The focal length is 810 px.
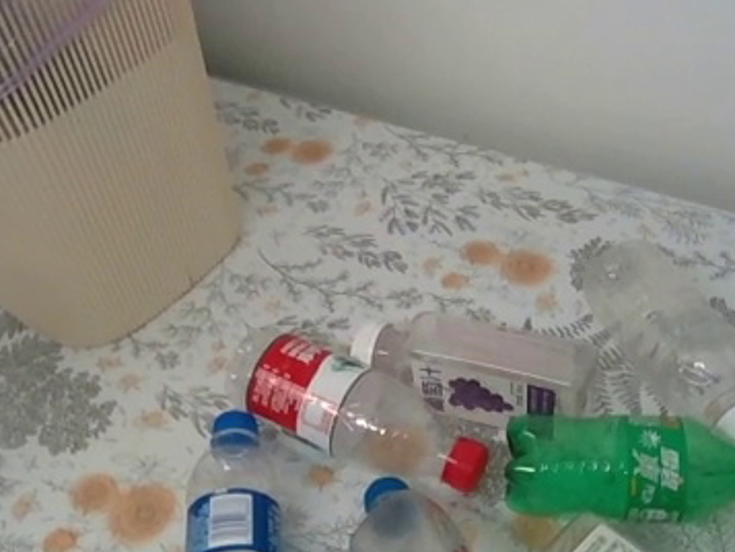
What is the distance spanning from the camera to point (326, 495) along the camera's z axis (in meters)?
0.52

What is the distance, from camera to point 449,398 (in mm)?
529

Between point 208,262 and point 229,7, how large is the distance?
1.298ft

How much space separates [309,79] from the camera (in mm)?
936

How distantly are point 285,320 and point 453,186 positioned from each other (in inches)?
8.05

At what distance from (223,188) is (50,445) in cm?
24.4

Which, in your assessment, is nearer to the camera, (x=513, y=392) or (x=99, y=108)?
(x=513, y=392)

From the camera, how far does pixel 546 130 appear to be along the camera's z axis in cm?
78.0

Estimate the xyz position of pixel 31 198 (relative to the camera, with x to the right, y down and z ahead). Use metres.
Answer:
(-0.220, -0.050, 0.536)

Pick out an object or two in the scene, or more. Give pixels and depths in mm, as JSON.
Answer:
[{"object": "green bottle", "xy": [641, 464], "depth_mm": 437}]

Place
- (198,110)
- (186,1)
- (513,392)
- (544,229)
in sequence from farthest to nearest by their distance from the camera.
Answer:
(544,229)
(198,110)
(186,1)
(513,392)

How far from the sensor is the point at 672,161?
719 mm

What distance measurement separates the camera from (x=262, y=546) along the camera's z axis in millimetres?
441

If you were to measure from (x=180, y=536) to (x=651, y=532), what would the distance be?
0.955ft

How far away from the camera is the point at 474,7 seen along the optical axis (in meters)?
0.75

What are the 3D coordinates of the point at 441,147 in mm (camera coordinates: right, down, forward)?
(70, -120, 779)

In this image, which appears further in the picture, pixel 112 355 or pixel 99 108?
pixel 112 355

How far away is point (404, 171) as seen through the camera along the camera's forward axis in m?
0.76
